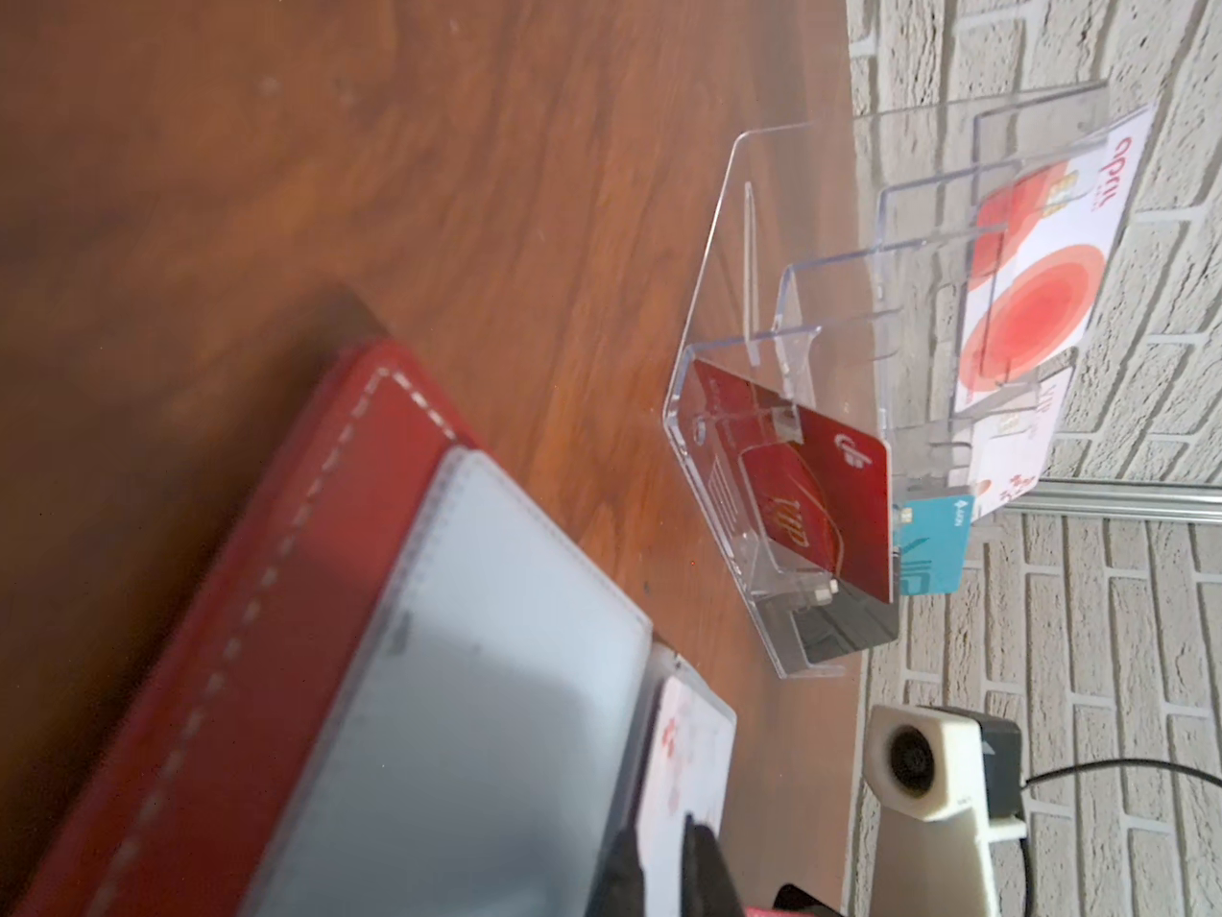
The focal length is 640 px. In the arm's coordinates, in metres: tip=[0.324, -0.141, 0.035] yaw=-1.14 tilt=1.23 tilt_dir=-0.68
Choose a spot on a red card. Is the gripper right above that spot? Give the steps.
Red card: pixel (810, 497)
Where the gripper would land: (578, 842)
Gap right in the picture: about 0.093 m
Gap up in the picture: about 0.045 m
Picture right, in the arm's axes = (cos(yaw), sin(yaw)) = (cos(-1.14), sin(-1.14)) = (0.418, -0.909)
Picture up, in the arm's axes = (-sin(yaw), cos(yaw)) = (0.909, 0.418)
Move = gap right * picture right + gap up * picture up = 0.093 * (0.418, -0.909) + 0.045 * (0.909, 0.418) = (0.080, -0.066) m
New position = tip + move = (0.324, -0.141) + (0.080, -0.066) = (0.404, -0.207) m
Distance to move = sqrt(0.080^2 + (-0.066)^2) = 0.104 m
Lined up (within 0.02 m)? 0.104 >= 0.02, so no
